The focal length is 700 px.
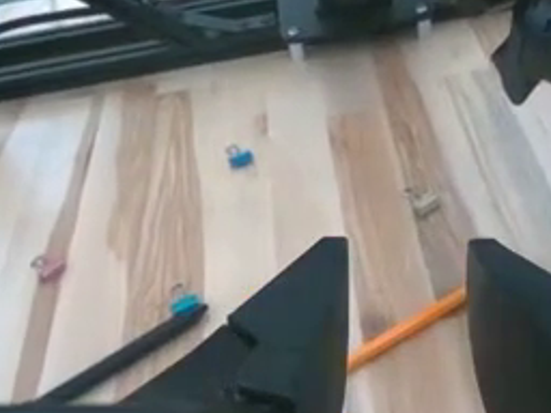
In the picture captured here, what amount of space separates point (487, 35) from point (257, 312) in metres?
0.517

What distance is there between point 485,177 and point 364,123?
10.1 centimetres

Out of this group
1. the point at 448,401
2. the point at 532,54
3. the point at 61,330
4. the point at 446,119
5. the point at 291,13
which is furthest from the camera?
the point at 291,13

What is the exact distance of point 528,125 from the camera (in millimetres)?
463

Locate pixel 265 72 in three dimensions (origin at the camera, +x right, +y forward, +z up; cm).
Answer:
(-0.7, 56.6, 11.0)

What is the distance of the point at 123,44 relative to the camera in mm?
612

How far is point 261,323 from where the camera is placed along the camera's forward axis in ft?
0.252

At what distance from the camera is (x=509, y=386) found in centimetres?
8.6

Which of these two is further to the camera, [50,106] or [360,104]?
[50,106]

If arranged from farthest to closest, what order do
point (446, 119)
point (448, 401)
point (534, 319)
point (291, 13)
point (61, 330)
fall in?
point (291, 13) → point (446, 119) → point (61, 330) → point (448, 401) → point (534, 319)

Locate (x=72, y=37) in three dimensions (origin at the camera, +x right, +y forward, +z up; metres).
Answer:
(-0.178, 0.625, 0.150)

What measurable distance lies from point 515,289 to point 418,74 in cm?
46.5

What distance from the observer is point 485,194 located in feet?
1.406

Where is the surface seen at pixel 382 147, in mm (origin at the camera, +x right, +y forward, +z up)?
(74, 477, 41)

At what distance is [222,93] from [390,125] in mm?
144

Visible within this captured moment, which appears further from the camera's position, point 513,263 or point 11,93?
point 11,93

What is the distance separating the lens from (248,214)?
458 mm

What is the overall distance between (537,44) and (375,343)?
0.176 m

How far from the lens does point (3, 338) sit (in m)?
0.430

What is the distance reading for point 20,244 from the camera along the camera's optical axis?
48.3cm

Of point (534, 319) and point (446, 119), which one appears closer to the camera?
point (534, 319)

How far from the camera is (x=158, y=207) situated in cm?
48.0

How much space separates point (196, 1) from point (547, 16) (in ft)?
1.436
